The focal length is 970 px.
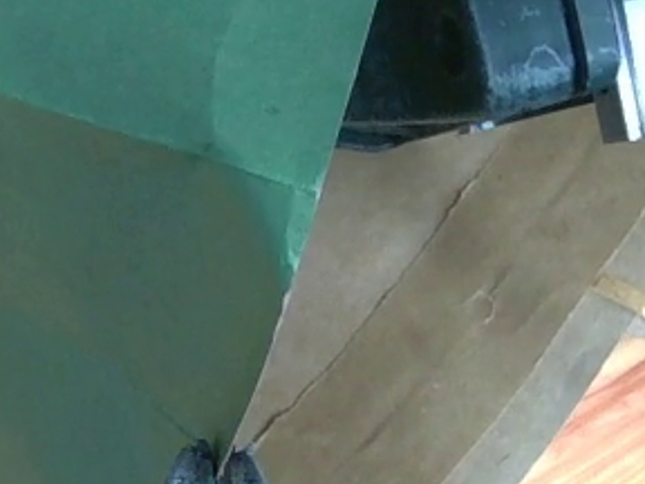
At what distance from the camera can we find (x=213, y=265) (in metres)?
0.117

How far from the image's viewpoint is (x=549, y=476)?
0.450 m

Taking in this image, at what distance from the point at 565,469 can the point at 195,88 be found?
38.6 centimetres

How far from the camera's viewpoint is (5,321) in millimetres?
149

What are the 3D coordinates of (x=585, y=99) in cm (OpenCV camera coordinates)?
(3.5, -1.9, 13.8)

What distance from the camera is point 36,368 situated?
5.95 inches

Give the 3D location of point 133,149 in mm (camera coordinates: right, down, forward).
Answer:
(-23, -11, 116)

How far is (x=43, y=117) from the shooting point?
122mm

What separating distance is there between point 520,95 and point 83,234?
5.9 centimetres

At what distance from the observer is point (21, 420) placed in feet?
0.535

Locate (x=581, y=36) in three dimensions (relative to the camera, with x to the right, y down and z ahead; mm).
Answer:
(32, -25, 128)

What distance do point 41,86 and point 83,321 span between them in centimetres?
3.4

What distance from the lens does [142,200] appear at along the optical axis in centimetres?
11.8

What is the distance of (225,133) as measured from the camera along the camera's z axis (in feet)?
0.363

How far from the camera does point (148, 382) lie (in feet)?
0.443
